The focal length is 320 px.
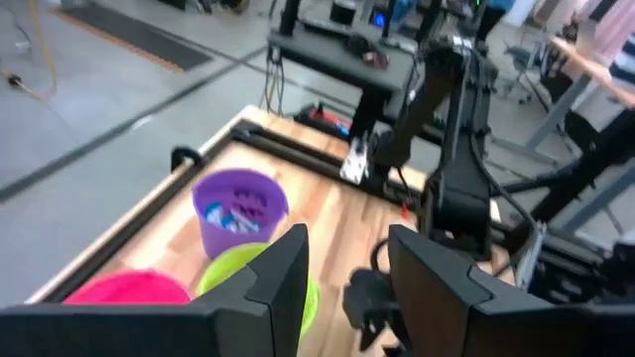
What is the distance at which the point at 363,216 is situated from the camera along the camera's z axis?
725 mm

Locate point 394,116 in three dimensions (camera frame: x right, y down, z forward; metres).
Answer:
(0.229, -0.202, 0.994)

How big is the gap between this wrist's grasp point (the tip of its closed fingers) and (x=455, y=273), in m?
0.044

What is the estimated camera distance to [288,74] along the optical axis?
322.6 centimetres

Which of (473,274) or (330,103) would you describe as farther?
(330,103)

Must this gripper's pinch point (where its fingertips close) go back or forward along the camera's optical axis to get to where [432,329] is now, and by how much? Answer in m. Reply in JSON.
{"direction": "back", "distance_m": 0.035}

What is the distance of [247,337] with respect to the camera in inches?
1.83

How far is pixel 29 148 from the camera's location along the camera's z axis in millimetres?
1711

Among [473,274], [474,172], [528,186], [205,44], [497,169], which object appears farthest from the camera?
[205,44]

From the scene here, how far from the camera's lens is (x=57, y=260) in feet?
4.286

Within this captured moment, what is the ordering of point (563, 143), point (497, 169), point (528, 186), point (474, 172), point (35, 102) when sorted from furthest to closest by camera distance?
point (563, 143) → point (497, 169) → point (35, 102) → point (528, 186) → point (474, 172)

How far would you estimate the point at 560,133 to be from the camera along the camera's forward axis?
12.639 ft

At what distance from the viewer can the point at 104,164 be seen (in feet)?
5.784

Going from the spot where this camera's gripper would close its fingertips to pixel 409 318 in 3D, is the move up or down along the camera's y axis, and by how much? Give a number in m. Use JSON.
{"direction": "down", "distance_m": 0.019}

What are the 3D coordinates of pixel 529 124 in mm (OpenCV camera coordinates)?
(2542, -697, 3876)

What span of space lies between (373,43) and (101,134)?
172.4cm

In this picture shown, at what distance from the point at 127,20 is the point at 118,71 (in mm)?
1120

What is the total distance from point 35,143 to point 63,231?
698mm

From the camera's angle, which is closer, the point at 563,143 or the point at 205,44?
the point at 205,44

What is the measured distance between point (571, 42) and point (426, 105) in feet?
11.695

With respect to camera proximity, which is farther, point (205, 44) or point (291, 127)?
point (205, 44)

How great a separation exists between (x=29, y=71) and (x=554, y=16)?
19.637ft

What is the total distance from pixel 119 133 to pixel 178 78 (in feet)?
2.838

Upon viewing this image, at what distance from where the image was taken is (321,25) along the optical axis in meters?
1.168

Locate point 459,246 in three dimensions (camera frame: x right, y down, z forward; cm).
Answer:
(15.3, 7.1, 35.2)

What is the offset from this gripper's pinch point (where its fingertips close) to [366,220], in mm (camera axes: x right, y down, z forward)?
(93, 68, 610)

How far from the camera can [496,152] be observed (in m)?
3.120
